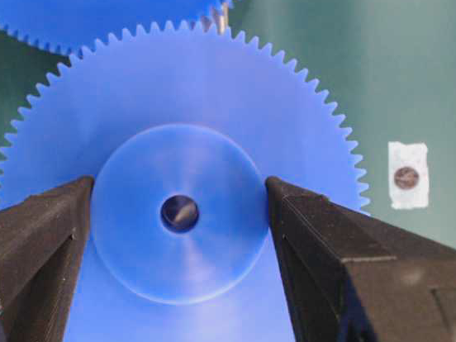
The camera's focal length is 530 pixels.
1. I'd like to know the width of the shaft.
0.011 metres.
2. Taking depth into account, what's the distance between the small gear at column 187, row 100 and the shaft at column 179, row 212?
0.035 metres.
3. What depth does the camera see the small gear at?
0.164 metres.
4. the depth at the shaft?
0.156 metres.
